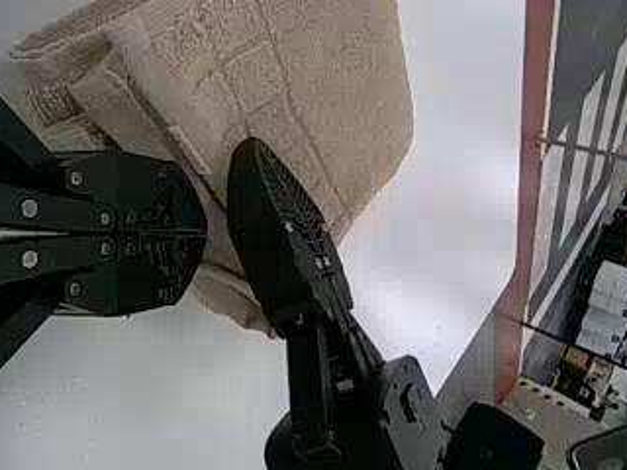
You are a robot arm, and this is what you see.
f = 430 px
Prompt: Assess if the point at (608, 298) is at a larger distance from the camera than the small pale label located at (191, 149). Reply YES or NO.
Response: YES

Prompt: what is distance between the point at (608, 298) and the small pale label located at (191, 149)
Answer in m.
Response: About 7.818 metres, straight-line.

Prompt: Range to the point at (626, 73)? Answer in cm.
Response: Close to 468.3 centimetres.

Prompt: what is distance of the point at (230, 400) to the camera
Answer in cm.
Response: 33.1 centimetres or so.

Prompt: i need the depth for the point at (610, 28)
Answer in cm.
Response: Roughly 367.2 centimetres from the viewpoint.

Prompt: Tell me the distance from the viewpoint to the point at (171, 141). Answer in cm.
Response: The depth is 19.3 centimetres.

